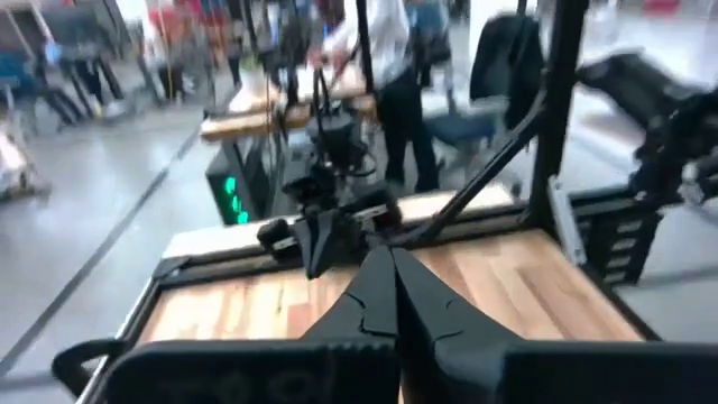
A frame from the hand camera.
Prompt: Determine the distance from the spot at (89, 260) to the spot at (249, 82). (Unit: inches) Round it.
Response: Around 66 in.

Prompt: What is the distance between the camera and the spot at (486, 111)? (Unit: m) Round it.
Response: Around 2.09 m.

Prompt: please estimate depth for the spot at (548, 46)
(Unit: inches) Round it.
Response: Around 22 in.

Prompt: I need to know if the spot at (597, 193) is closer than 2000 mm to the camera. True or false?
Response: True.

